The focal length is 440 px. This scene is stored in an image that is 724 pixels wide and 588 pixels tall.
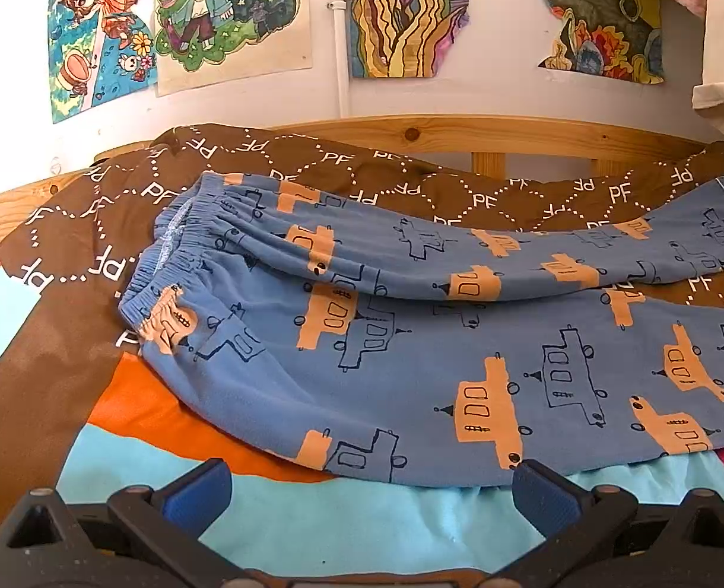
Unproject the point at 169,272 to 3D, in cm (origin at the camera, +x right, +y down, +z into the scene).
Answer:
(-12.3, -1.7, 26.9)

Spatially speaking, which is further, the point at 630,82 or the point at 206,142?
the point at 630,82

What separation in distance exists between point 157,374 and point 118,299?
7.1cm

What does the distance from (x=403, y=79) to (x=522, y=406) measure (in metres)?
0.60

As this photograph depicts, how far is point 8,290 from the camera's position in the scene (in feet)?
0.75

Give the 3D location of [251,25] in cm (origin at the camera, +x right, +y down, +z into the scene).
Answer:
(-18.6, -46.6, 64.8)

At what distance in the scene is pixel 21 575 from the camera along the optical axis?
1.77 inches

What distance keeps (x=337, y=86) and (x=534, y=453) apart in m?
0.64

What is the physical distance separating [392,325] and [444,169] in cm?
34.5

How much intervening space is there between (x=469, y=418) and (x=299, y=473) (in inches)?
3.51

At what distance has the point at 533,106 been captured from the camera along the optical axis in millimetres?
643

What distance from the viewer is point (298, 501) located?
179 millimetres

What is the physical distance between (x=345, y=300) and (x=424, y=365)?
0.08 metres

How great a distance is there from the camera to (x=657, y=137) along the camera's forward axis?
55.7 cm

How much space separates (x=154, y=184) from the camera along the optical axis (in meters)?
0.36

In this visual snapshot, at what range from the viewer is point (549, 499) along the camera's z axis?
101 mm

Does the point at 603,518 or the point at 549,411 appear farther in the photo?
the point at 549,411

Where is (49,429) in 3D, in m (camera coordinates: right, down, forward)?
(-0.165, 0.064, 0.184)

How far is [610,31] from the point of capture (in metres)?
0.58

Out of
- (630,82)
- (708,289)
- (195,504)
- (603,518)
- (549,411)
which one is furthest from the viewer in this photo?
(630,82)

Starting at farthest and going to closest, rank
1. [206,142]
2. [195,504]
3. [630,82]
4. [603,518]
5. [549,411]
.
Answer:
[630,82] > [206,142] > [549,411] > [195,504] > [603,518]

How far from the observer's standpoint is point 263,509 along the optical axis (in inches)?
6.81

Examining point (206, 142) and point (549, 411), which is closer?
point (549, 411)
